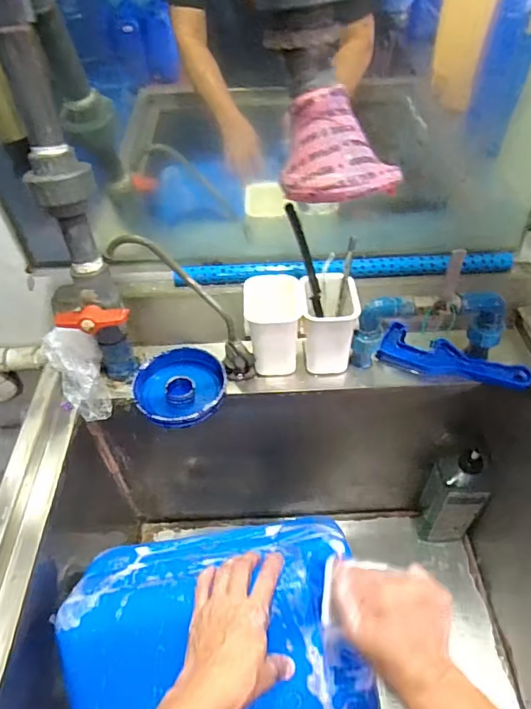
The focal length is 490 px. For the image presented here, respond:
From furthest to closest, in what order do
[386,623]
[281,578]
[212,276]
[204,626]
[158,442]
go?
[158,442] > [212,276] > [281,578] > [204,626] > [386,623]

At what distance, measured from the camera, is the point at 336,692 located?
49.1 cm

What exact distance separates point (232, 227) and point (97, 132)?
0.697 feet

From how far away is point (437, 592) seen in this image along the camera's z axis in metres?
0.416

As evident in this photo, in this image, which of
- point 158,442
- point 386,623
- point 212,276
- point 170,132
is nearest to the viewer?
point 386,623

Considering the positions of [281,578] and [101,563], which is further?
[101,563]

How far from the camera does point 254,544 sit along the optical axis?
1.885 feet

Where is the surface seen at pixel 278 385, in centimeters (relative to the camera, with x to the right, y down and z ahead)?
(1.8, 4.2, 67.6)

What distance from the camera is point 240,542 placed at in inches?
23.19

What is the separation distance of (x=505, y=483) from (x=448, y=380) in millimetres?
210

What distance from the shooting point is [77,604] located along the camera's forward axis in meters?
0.503

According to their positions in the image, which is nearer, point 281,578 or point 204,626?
point 204,626

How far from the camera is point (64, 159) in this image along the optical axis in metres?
0.524

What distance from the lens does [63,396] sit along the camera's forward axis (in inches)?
26.07

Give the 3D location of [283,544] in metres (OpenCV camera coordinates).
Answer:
(0.021, 0.215, 0.556)

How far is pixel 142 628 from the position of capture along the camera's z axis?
1.591 feet

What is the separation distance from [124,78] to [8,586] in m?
2.213

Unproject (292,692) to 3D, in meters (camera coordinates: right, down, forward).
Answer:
(0.027, 0.334, 0.486)

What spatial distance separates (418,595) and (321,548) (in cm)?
15.0

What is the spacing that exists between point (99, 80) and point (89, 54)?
4.51 inches

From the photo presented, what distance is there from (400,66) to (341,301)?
5.136ft

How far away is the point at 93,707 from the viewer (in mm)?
491

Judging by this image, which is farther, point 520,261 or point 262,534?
point 520,261
